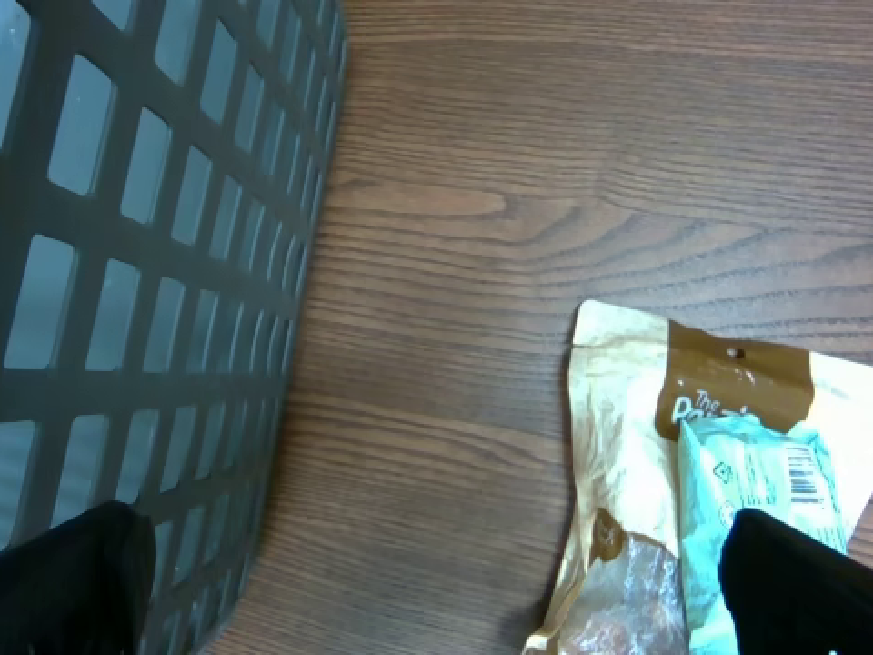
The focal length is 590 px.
> gripper to the grey basket at pixel (90, 139) move?? left right up down fwd back
Report lengths in mm.
left by 68 mm; up by 54 mm; forward by 54 mm
